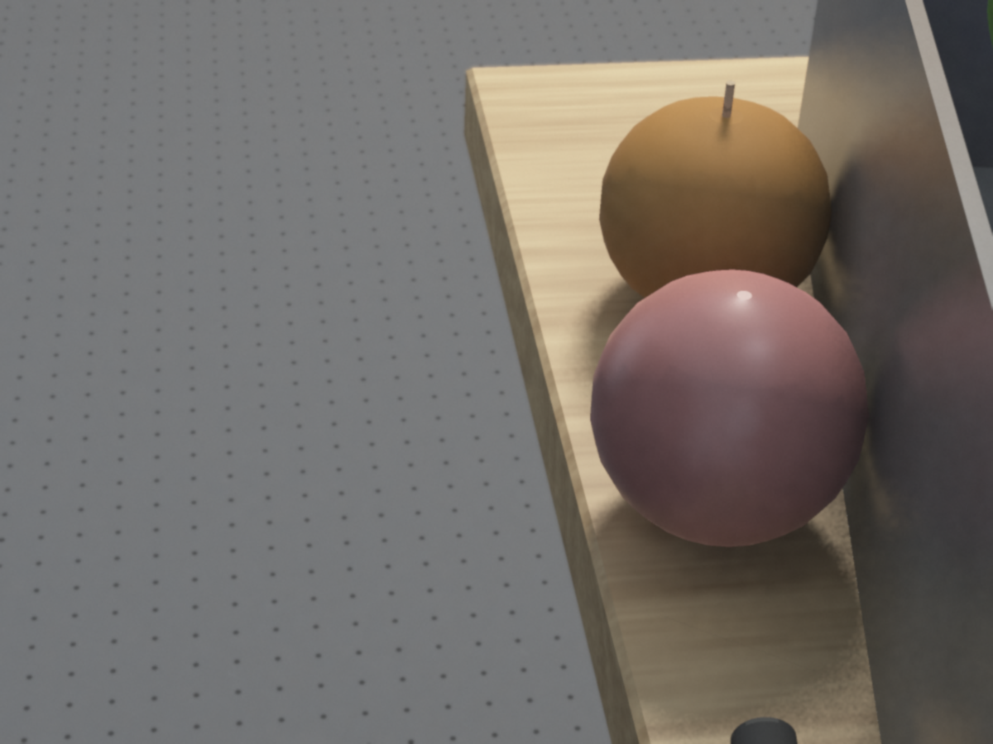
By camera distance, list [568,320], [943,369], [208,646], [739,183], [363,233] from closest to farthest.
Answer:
[943,369], [739,183], [568,320], [208,646], [363,233]

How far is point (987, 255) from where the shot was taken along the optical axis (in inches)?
13.58

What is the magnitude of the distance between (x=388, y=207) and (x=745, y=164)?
1.38m

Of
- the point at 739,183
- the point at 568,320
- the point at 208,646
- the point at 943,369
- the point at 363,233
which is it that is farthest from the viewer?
the point at 363,233

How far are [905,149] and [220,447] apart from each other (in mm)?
1181

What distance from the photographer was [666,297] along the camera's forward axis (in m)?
0.43

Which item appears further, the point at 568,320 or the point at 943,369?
the point at 568,320

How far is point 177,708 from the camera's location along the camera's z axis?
1.32m

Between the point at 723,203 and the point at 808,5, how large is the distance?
6.014ft

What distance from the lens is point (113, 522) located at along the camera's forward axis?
1.47 meters

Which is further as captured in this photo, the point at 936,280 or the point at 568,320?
the point at 568,320

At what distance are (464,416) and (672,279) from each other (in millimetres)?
1096

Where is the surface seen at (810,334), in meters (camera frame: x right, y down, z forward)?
(0.072, -0.009, 0.421)

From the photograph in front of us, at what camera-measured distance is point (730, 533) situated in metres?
0.43

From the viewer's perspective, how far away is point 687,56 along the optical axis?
2.13 metres

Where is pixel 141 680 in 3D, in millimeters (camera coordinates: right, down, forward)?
(-259, 225, 1338)

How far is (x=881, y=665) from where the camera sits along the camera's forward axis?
0.41 metres

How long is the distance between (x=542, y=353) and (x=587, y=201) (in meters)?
0.08

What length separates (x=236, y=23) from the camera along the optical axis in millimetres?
2155

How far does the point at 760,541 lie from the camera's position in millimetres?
435

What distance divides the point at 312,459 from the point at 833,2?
1.05 meters

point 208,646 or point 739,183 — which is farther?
point 208,646

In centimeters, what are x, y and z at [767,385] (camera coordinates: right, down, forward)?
(6.1, 0.3, 41.2)
